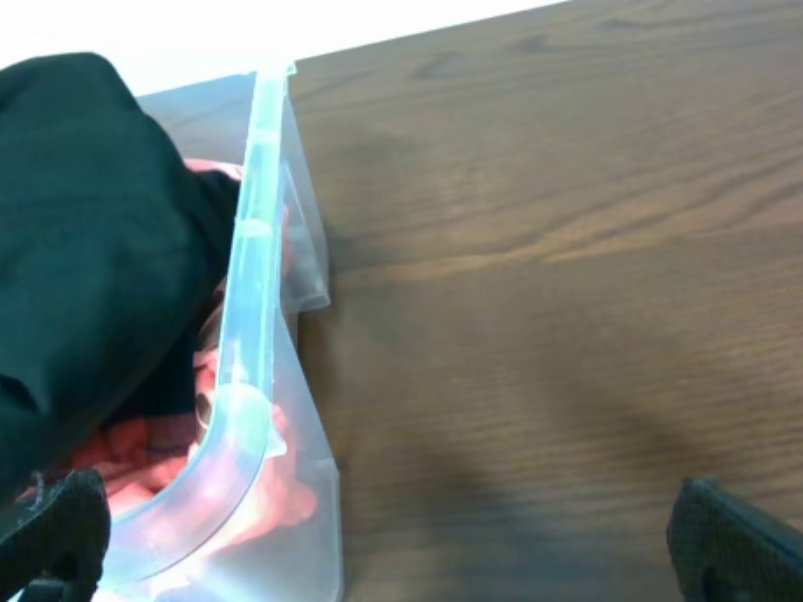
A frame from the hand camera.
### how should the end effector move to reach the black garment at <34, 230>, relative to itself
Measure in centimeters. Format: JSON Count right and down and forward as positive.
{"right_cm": -11.5, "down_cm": -2.0, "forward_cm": 10.3}

